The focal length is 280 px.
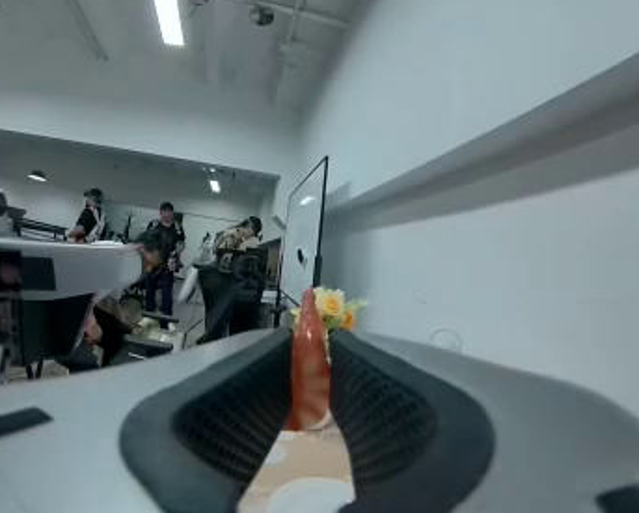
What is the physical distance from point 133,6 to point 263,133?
6.824 ft

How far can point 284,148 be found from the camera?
3271mm

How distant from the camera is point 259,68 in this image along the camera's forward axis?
265.5cm

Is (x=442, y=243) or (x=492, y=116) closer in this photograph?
(x=492, y=116)

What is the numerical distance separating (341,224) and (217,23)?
2184 mm

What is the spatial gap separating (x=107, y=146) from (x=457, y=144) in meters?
3.712

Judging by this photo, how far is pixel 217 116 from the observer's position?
3.039 metres

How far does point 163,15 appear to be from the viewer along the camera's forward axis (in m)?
1.487

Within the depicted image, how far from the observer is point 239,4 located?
1.717 meters

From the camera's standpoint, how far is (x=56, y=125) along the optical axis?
2480mm

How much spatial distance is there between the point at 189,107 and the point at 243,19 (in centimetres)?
142.6

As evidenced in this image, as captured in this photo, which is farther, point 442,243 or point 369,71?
point 369,71

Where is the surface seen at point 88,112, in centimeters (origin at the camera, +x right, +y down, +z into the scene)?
(-294.4, -166.4, 258.8)

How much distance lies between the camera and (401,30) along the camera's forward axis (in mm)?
1017

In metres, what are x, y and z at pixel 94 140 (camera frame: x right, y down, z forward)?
(-2.784, -1.286, 2.652)

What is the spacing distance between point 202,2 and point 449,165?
2.496 metres

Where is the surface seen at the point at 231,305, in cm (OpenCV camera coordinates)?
(-45.3, 26.2, 144.9)

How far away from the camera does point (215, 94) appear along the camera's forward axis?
9.875 ft

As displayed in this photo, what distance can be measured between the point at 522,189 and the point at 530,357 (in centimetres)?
45.4

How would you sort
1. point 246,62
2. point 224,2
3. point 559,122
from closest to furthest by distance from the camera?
point 559,122
point 224,2
point 246,62

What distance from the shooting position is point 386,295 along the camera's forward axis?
1410 mm

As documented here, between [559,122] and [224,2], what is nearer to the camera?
[559,122]

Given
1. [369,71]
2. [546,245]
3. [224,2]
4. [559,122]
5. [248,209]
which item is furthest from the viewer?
[248,209]
